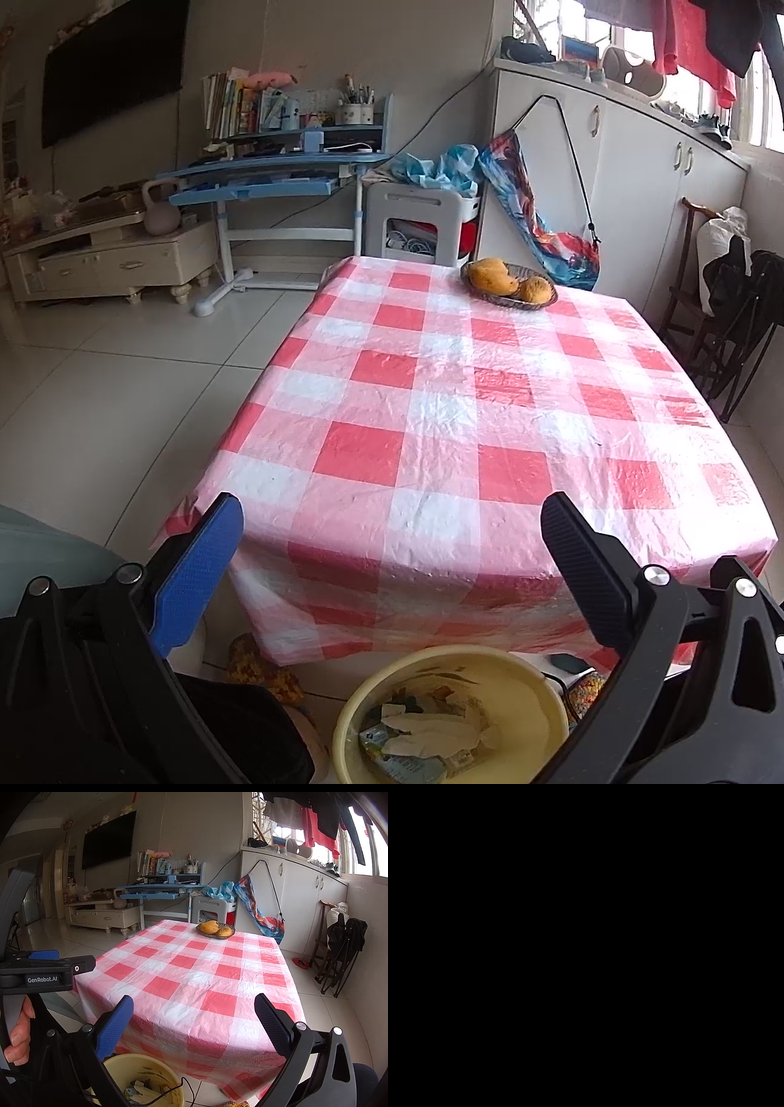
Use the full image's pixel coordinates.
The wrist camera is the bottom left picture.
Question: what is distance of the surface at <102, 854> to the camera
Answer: Looks like 1.48 m.

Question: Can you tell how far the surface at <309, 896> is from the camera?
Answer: Its depth is about 0.99 m.

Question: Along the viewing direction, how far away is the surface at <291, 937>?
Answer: That's 1.22 m.

